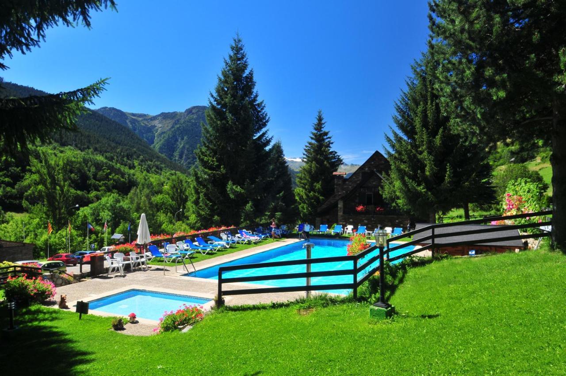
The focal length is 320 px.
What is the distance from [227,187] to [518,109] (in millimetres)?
22489

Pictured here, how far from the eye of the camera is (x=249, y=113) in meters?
28.7

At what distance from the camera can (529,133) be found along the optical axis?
8.44 m

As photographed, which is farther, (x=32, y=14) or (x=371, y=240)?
(x=371, y=240)

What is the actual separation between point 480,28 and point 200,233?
54.6ft

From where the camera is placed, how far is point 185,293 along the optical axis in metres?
9.81

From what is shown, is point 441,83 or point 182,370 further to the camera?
point 441,83

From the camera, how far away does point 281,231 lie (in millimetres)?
24703

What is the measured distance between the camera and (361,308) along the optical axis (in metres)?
6.21

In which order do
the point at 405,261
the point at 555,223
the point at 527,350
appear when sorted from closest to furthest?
the point at 527,350 → the point at 555,223 → the point at 405,261

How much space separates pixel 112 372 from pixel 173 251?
10839 millimetres

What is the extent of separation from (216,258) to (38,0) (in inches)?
484

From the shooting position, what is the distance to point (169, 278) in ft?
39.5

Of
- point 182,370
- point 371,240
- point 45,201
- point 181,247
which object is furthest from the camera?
point 45,201

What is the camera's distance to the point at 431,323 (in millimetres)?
4875

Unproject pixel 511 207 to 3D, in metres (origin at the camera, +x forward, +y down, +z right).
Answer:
(11.52, 0.71, 8.22)

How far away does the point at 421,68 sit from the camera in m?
19.9

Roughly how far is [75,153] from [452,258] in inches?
3582

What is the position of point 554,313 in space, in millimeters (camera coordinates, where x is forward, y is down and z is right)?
(4477, 1755, 3804)

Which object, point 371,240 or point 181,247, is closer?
point 181,247

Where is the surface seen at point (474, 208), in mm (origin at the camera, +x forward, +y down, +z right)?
(34812, 2238, 20819)

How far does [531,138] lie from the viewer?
8.60m

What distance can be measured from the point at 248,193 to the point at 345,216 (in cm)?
867
